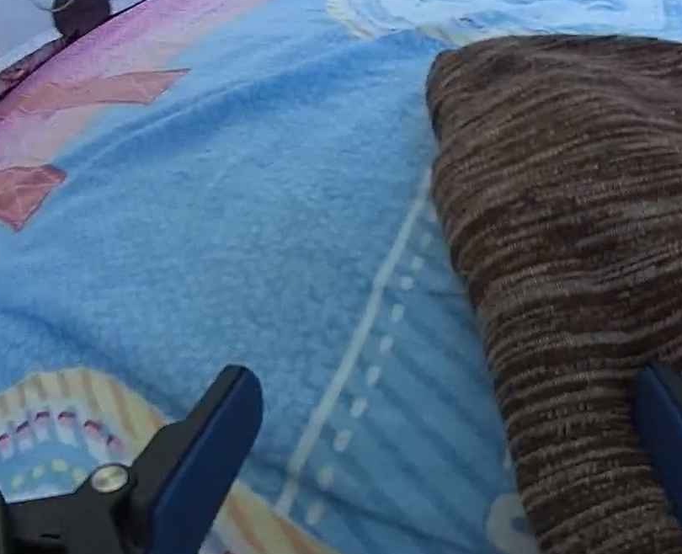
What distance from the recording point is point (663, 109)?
13.4cm

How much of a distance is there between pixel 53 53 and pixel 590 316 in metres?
0.59

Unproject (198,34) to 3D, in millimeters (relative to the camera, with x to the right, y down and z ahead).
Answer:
(-125, -192, 379)

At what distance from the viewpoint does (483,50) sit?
0.18m

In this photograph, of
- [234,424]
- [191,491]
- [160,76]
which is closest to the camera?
[191,491]

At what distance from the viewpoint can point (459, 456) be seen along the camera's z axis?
123 millimetres

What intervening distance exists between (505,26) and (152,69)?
10.06 inches

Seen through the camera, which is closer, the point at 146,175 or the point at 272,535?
the point at 272,535

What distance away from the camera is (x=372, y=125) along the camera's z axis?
9.02 inches

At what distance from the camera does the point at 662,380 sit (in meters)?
0.08

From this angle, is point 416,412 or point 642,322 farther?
point 416,412

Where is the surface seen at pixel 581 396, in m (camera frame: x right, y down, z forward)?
(0.047, 0.025, 0.093)

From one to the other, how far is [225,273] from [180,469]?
109 millimetres

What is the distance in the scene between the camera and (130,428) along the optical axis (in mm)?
148

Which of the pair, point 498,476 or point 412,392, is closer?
point 498,476

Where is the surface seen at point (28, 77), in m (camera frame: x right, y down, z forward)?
(-0.357, -0.203, 0.461)

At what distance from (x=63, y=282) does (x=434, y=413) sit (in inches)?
6.43

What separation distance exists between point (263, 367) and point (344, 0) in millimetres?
327

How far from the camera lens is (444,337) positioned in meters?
0.15

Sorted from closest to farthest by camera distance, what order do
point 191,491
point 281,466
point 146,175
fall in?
point 191,491
point 281,466
point 146,175

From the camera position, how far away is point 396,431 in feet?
0.43

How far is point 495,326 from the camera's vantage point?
0.374ft

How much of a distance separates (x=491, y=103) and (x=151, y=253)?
5.59 inches
